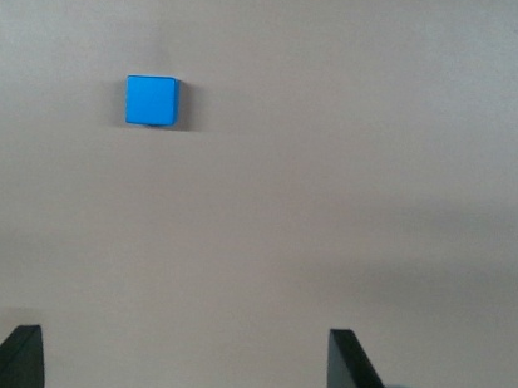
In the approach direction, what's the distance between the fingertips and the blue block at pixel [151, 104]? 13.5 in
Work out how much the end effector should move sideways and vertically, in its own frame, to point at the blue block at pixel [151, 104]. left 2.3 in; up 3.2 in
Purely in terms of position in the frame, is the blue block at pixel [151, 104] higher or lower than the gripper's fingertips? higher
